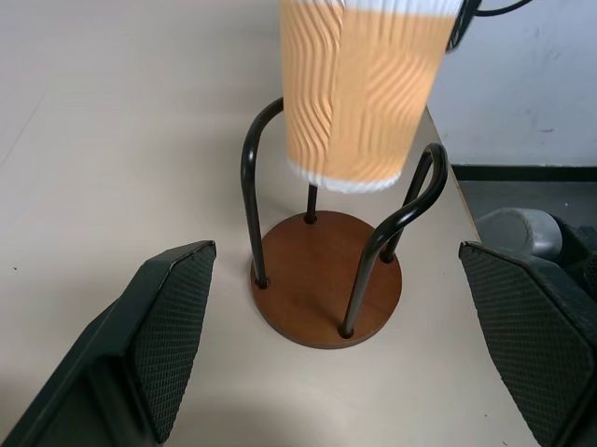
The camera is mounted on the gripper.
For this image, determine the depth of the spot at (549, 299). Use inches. approximately 2.6 inches
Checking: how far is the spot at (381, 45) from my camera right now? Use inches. approximately 4.7 inches
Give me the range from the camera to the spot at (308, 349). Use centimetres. approximately 23.8 centimetres
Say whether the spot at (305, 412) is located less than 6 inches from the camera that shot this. no
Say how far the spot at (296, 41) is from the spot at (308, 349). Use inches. approximately 7.2 inches
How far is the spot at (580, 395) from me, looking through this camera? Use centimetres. approximately 6.0 centimetres
